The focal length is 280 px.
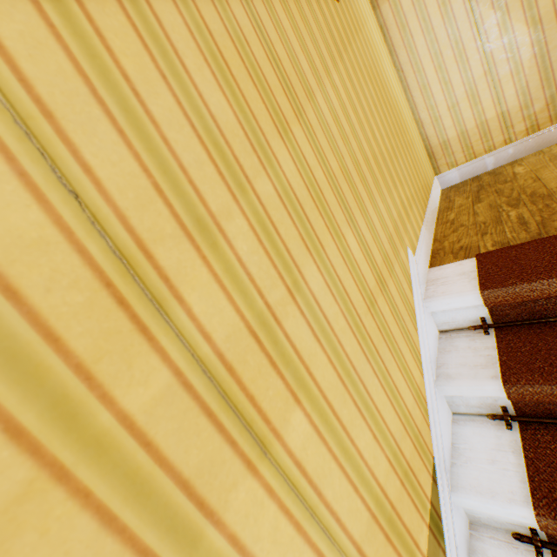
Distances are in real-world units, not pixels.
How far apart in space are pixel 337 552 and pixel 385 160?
174cm

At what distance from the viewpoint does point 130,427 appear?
14.1 inches

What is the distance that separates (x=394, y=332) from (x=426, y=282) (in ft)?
2.22

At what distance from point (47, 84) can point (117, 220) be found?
201mm

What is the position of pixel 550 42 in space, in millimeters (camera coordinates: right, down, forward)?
(2165, -1881, 2217)

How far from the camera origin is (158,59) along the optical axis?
21.4 inches

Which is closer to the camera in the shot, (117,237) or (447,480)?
(117,237)

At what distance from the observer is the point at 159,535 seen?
0.35 metres

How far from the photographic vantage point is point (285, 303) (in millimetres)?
650

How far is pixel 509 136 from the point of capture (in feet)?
8.53

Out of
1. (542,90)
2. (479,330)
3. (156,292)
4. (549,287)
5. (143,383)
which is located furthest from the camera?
(542,90)

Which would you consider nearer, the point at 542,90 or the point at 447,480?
the point at 447,480

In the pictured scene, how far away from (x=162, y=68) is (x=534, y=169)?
113 inches

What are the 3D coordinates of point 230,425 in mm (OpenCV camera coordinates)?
(-81, 246, 467)

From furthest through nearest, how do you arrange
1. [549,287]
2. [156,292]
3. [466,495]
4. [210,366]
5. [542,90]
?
[542,90] → [549,287] → [466,495] → [210,366] → [156,292]

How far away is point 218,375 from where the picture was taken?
1.55 feet

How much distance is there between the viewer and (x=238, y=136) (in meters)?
0.67

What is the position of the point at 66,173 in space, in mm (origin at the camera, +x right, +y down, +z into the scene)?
(-286, -141, 375)

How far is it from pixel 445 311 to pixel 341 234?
35.5 inches

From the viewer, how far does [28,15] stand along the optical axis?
0.39 m

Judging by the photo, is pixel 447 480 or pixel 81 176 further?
pixel 447 480

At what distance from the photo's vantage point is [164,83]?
54 centimetres

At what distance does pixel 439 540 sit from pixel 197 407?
1.10 m
